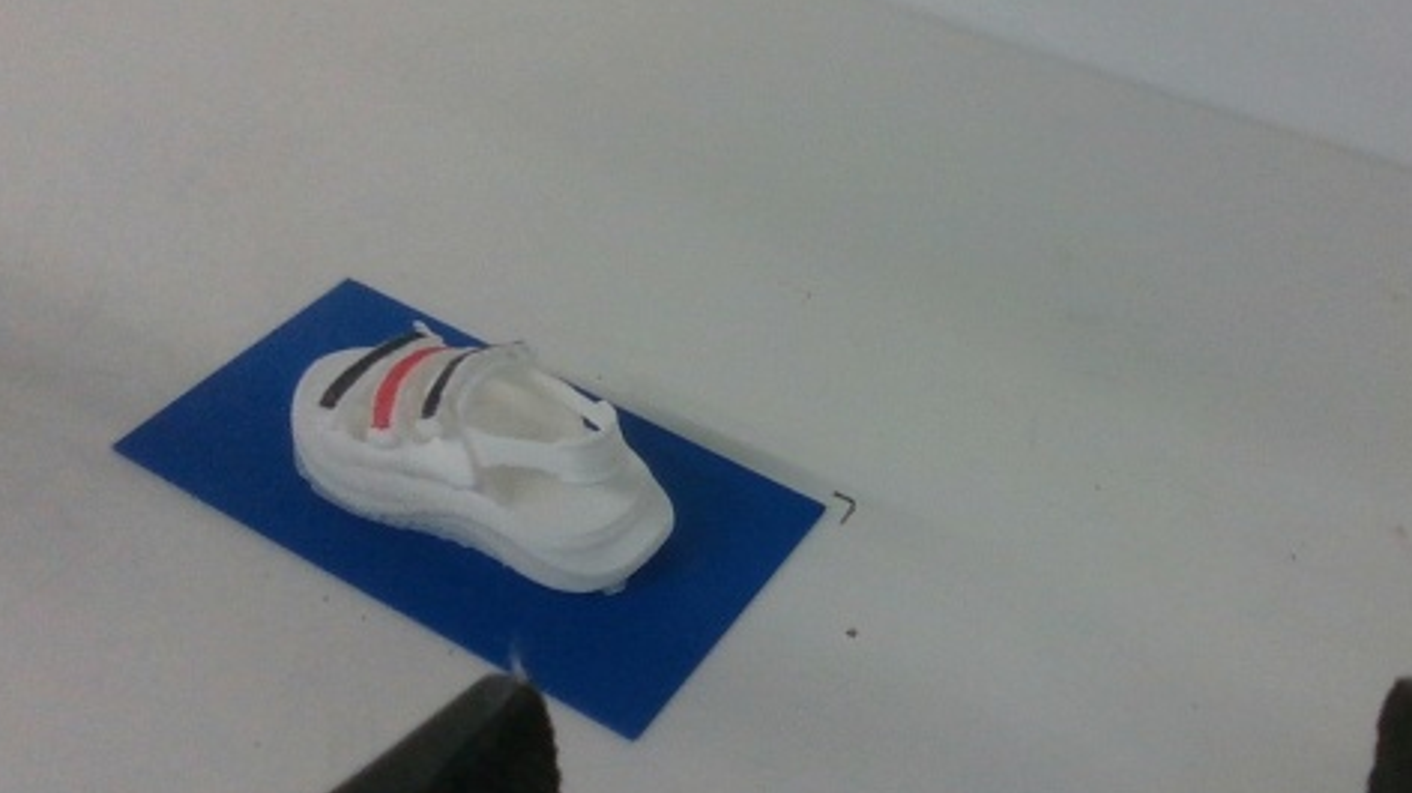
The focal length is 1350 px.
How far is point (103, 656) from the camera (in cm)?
37.1
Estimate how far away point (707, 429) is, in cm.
44.7
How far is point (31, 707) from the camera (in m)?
0.36
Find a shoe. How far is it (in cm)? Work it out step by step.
Position in the image: (456, 447)
Endpoints: (303, 377), (672, 519)
Size in the image = sqrt((672 - 303)^2 + (519 - 377)^2) = 395 px
Physical size ≈ 11.8 cm
Distance = focal length * physical size / size in the image = 1350 * 11.8 / 395 = 40.3 cm
